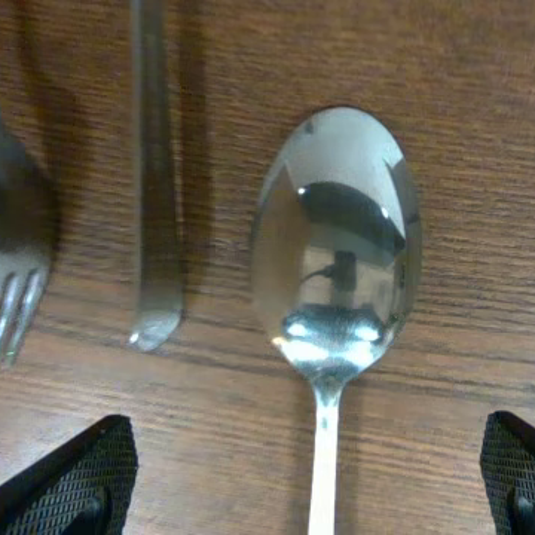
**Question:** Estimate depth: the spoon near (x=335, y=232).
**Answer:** ~11.8 cm

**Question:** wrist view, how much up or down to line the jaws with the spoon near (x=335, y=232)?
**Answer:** up: 2.8 cm

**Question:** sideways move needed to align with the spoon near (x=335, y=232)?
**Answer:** right: 0.6 cm

